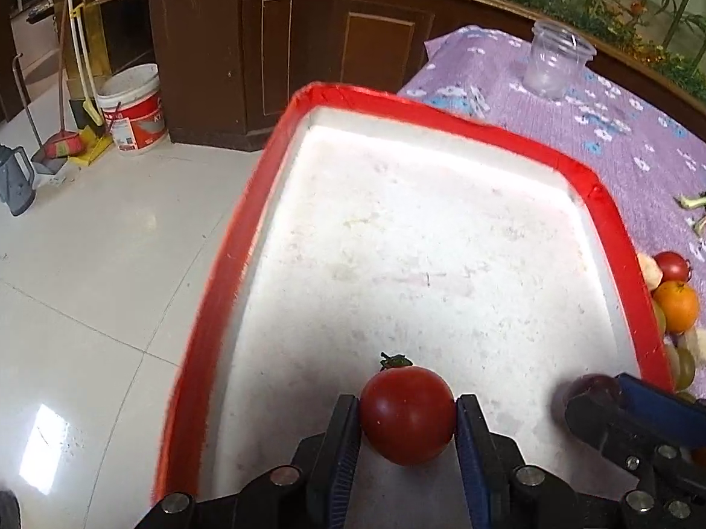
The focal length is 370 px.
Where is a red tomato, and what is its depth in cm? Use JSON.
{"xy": [406, 409], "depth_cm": 10.7}
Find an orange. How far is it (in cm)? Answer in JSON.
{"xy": [677, 300], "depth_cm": 18.9}
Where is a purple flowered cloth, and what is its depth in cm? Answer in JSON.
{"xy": [647, 158], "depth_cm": 34.8}
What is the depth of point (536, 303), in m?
0.182
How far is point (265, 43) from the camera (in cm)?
96.1
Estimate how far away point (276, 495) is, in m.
0.070
